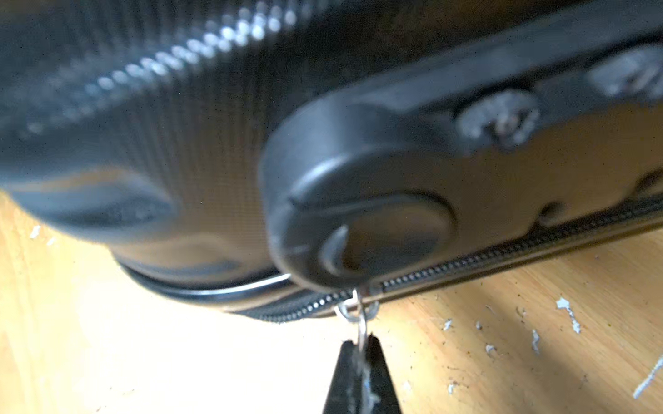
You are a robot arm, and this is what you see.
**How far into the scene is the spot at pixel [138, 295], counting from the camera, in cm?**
22.9cm

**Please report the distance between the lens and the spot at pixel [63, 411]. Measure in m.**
0.205m

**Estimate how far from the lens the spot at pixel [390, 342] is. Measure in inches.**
6.9in

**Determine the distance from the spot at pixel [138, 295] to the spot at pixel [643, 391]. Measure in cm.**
29.5cm

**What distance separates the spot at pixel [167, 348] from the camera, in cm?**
20.6cm

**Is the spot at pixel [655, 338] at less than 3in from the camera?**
nope

